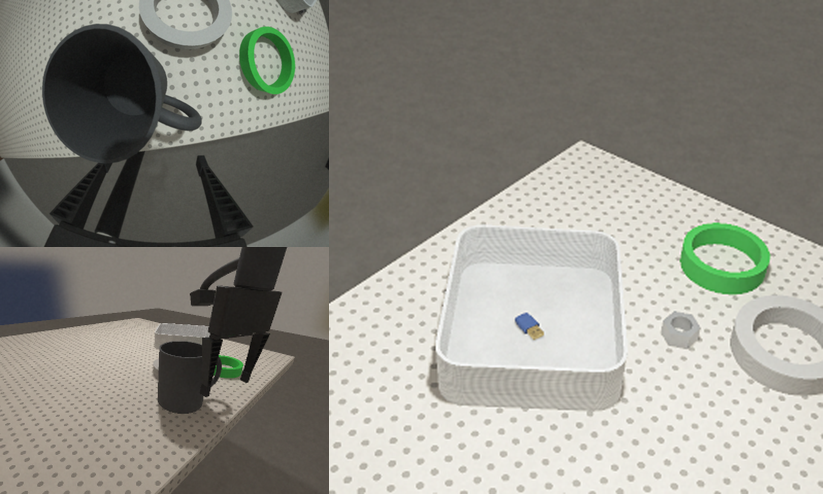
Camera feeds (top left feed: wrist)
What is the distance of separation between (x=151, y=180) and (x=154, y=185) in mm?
69

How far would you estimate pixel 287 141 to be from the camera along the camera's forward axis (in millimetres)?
1021

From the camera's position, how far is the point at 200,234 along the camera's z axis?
1.681 m

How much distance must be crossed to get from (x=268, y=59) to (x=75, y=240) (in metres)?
0.279

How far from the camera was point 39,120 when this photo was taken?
0.197 meters

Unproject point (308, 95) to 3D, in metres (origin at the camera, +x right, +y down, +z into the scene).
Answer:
(0.285, -0.054, 0.152)

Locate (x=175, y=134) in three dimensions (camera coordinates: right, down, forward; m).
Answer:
(0.016, 0.016, 0.192)

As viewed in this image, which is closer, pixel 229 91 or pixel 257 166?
pixel 229 91

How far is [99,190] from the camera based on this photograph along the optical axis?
1.354 metres

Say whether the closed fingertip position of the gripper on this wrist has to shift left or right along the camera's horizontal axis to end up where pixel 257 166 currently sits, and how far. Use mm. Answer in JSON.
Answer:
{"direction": "right", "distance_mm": 988}

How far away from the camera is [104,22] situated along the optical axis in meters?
0.138

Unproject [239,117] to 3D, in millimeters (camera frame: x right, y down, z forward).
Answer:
(110, -8, 178)

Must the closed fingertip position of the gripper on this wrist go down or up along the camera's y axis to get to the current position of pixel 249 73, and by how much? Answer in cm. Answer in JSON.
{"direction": "up", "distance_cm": 10.3}

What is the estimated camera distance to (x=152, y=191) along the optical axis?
4.210 ft

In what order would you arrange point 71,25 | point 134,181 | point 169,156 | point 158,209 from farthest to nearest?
point 158,209 > point 169,156 > point 134,181 > point 71,25

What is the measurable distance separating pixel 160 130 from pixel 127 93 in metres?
0.068

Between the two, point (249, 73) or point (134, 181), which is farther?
point (134, 181)

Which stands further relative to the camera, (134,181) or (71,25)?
(134,181)

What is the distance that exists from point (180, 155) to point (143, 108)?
0.989 meters

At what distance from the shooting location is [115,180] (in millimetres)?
1257

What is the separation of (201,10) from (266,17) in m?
0.109

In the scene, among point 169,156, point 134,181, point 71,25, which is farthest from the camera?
point 169,156

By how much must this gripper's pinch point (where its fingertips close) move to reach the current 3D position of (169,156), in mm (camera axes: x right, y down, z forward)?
(57, 236, 973)

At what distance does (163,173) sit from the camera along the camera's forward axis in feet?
3.894

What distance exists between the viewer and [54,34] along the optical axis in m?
0.139

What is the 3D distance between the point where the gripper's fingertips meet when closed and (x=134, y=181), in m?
0.543

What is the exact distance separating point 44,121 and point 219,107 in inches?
12.63
